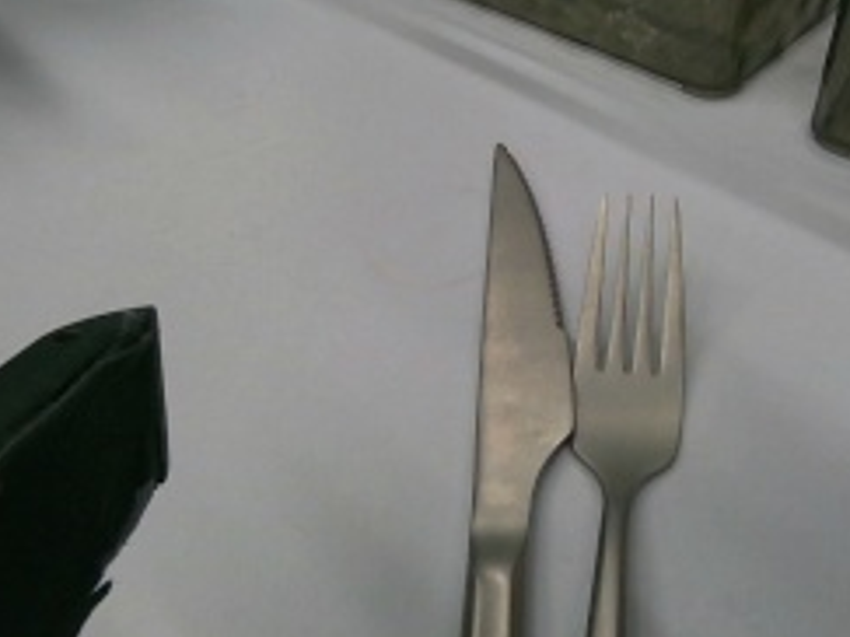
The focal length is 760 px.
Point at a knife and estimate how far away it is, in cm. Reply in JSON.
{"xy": [522, 407], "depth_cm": 16.4}
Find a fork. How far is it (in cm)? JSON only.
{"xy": [631, 397], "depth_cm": 16.2}
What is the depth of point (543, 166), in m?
0.219
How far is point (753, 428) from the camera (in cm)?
15.4
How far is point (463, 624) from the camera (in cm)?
13.7
